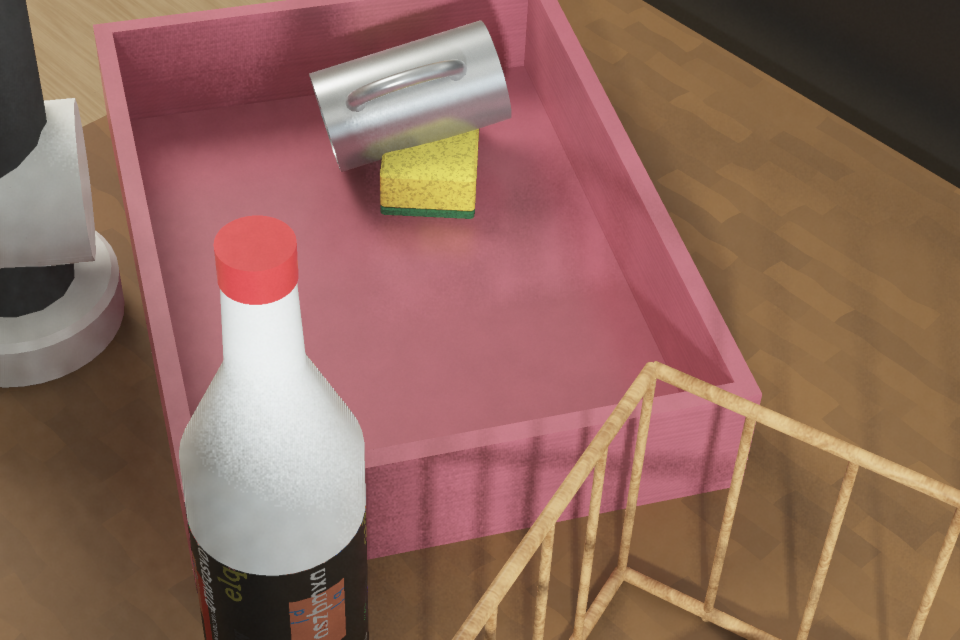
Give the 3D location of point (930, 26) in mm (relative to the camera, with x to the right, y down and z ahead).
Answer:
(298, -194, 1119)

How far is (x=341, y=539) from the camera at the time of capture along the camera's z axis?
0.701 metres

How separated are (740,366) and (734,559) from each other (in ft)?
0.336

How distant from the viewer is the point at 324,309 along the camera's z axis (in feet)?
3.321

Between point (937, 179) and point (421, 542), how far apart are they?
458 mm

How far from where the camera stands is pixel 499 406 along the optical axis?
0.962m

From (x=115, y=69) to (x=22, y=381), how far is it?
8.49 inches

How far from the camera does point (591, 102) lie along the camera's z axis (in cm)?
104.7

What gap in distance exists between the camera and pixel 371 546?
88.1 cm

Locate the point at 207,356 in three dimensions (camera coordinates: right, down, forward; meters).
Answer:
(-0.158, 0.021, 0.982)

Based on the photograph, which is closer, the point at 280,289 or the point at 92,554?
the point at 280,289

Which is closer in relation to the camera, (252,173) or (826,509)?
(826,509)

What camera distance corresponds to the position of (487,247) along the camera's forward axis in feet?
3.463

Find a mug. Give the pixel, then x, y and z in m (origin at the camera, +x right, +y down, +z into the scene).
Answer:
(412,95), at (-0.042, -0.139, 1.044)

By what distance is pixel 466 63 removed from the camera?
104.7 centimetres

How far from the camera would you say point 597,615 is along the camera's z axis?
0.859m

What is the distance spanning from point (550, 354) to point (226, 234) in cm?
40.1

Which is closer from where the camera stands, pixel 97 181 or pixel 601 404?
pixel 601 404
